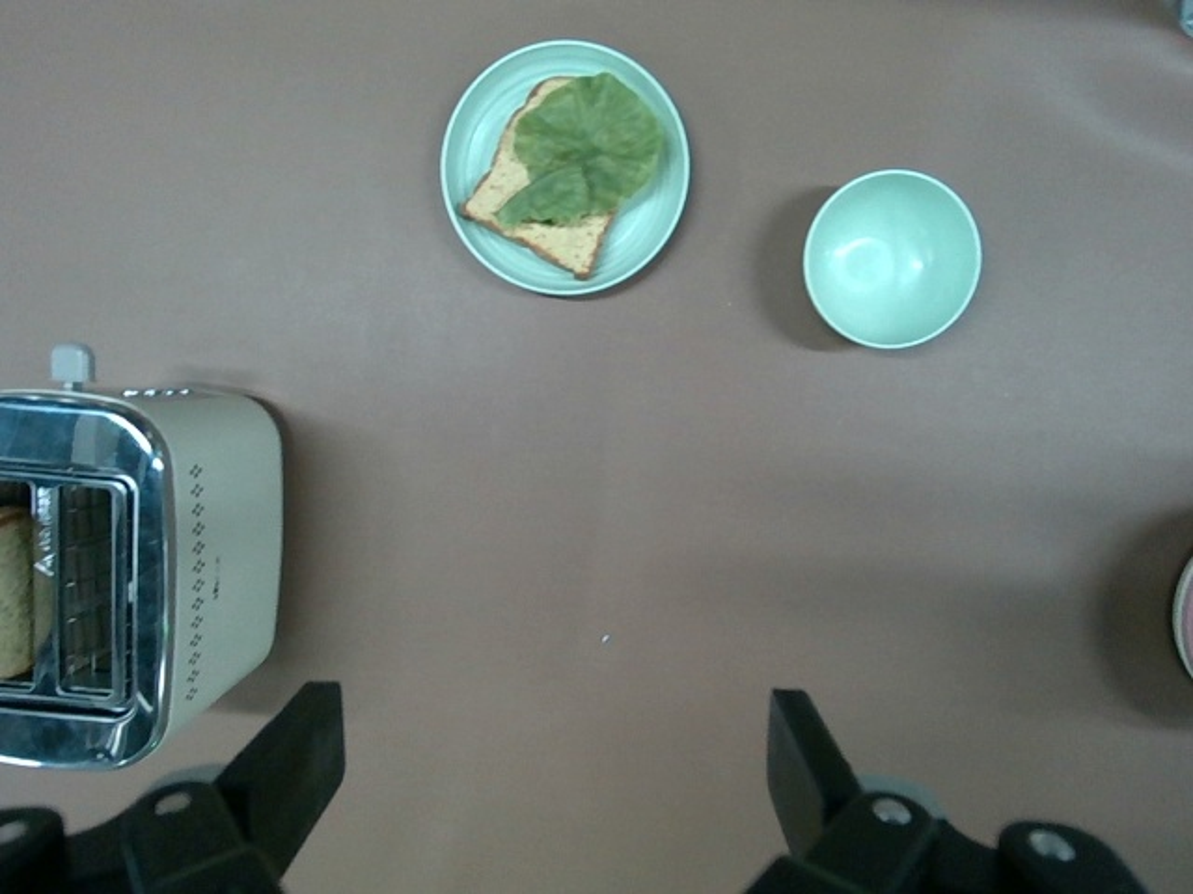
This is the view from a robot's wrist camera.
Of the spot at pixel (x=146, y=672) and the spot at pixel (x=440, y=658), the spot at pixel (x=146, y=672) is higher.
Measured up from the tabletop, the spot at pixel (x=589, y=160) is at 29 mm.
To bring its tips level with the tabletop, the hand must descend 460 mm.
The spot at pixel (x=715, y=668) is 0 mm above the tabletop.
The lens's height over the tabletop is 618 mm.
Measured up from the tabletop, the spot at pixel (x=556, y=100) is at 24 mm.
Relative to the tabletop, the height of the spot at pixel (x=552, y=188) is 35 mm.
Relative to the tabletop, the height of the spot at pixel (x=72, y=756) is 157 mm.
